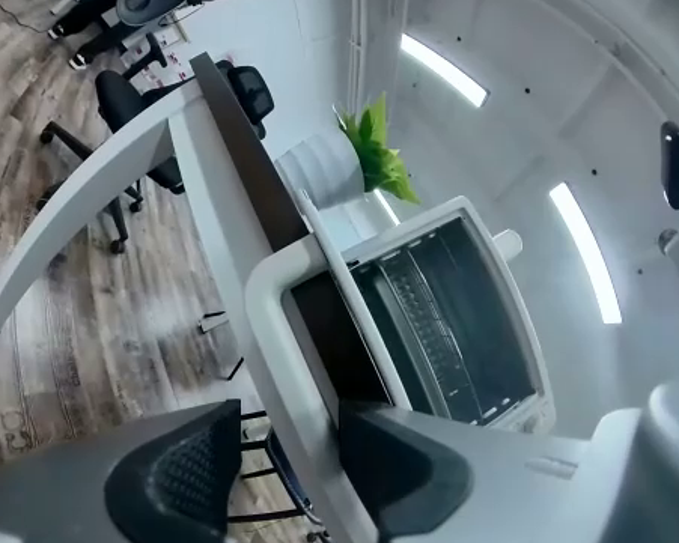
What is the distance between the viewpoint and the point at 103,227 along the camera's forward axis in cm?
69.2

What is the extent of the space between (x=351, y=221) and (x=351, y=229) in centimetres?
19.7

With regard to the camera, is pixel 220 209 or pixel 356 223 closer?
pixel 220 209

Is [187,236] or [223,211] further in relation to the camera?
[187,236]

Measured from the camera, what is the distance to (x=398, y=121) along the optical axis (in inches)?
161.27

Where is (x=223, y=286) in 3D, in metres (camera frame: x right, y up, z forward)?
(-0.072, -0.009, 0.129)

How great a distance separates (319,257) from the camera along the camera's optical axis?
106 millimetres

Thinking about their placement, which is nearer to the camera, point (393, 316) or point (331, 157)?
point (331, 157)

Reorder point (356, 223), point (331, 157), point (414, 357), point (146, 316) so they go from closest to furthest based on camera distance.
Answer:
point (331, 157)
point (414, 357)
point (146, 316)
point (356, 223)

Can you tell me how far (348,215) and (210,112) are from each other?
5.43 m

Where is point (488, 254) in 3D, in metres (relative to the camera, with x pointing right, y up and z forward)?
(0.229, 0.028, 0.332)

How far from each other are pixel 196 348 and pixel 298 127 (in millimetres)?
3972

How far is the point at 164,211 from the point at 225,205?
5.665 feet

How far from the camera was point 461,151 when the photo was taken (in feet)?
10.57

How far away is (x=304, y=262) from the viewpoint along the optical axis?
0.10 meters

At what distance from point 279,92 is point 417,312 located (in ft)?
12.79

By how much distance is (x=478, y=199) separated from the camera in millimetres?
3398

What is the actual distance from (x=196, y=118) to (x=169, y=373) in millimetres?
1039

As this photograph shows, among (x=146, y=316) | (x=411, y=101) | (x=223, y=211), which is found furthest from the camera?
(x=411, y=101)

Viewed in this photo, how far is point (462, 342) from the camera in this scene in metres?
0.33

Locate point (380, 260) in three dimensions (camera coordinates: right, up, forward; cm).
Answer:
(6.1, 1.6, 34.8)

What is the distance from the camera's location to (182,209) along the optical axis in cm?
164.5

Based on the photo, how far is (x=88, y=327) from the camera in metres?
0.46
